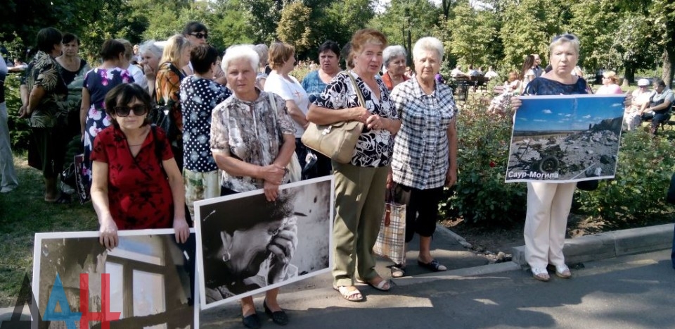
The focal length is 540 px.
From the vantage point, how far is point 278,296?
4.09 meters

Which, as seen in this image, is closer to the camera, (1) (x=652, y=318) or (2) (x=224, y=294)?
(2) (x=224, y=294)

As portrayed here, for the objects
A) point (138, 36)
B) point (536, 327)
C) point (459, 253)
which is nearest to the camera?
point (536, 327)

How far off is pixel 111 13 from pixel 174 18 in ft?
93.5

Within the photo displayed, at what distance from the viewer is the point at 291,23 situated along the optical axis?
46094mm

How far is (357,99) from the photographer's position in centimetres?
376

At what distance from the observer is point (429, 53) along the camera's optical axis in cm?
417

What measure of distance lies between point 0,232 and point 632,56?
39.0 metres

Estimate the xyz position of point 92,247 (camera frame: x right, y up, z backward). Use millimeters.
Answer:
(-1275, -432, -2787)

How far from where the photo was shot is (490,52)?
120ft

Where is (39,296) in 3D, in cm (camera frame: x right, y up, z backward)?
(-148, -66, -266)

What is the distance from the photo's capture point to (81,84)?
6125mm

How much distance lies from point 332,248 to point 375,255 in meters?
1.12

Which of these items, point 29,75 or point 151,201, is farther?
point 29,75

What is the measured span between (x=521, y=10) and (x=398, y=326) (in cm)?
2890

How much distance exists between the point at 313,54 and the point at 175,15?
28.6m

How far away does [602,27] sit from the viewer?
32781 mm

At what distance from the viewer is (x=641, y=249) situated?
5.18m

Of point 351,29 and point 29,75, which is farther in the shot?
point 351,29

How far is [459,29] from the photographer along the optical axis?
3594 centimetres

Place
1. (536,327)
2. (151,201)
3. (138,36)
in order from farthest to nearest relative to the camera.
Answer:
(138,36)
(536,327)
(151,201)

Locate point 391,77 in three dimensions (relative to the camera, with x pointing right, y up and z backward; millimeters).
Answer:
(545, 876, -5426)

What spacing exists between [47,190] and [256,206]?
426 centimetres
